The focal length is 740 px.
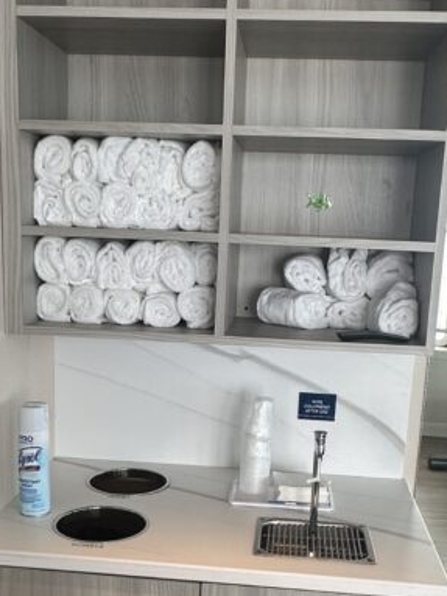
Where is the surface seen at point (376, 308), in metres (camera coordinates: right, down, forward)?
(0.38, 0.03, 1.87)

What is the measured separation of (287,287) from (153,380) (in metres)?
0.48

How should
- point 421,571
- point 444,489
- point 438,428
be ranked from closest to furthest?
point 421,571, point 444,489, point 438,428

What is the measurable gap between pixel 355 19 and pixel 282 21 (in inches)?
6.3

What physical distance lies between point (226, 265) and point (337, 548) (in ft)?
2.32

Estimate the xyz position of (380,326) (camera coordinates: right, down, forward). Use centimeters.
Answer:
(39, 7, 182)

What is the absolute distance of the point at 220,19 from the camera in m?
1.72

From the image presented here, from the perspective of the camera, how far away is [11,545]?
157 centimetres

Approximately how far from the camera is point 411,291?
1865 millimetres

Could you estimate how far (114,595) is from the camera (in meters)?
1.54

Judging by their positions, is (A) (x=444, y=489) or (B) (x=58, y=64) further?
(A) (x=444, y=489)

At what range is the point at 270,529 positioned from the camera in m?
1.71

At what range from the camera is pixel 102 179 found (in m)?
1.84

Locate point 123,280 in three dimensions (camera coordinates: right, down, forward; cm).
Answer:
(-25, -4, 187)

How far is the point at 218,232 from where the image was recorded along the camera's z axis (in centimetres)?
177

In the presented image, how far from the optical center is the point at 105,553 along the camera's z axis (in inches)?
60.3

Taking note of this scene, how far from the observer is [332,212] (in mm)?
2059

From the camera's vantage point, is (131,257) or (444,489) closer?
(131,257)

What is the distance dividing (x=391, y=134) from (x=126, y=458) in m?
1.16

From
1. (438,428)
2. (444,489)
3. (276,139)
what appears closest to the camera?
(276,139)

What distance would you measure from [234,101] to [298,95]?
0.34m

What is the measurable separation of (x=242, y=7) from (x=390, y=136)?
17.7 inches

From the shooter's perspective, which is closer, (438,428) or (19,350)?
(19,350)
